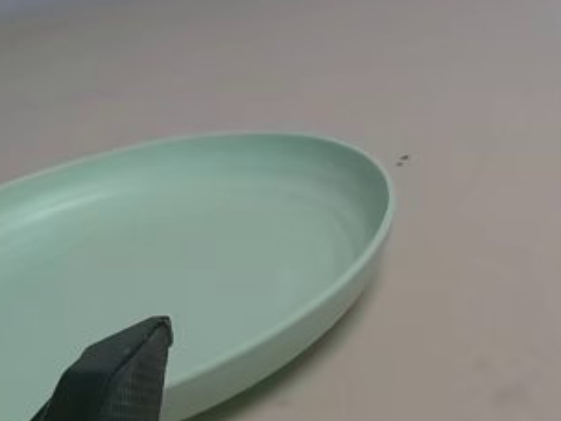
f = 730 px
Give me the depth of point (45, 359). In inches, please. about 8.7 in
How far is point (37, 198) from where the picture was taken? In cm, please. about 30.1 cm
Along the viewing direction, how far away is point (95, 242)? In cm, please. about 28.9 cm
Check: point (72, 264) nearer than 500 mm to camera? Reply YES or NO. YES
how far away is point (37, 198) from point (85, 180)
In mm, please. about 21 mm
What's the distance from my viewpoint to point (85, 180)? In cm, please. about 31.0 cm
